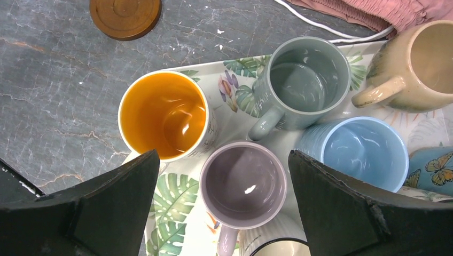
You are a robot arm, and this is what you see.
Prompt: Do I correct left or right to get aligned with the grey-green cup at (301,88)?
1: right
2: left
Response: 1: right

Prompt: How far must the end effector move forward until its tips are level with the light blue cup at (356,144)?
1: 10 cm
2: 20 cm
Response: 1: 10 cm

Prompt: The beige cup at (409,77): nearer than 37 cm to the end effector's fingertips?
1: No
2: Yes
Response: 2: Yes

Prompt: How far does the hand need to go straight ahead to be even with the grey-green cup at (301,88)?
1: 17 cm
2: 9 cm
Response: 1: 17 cm

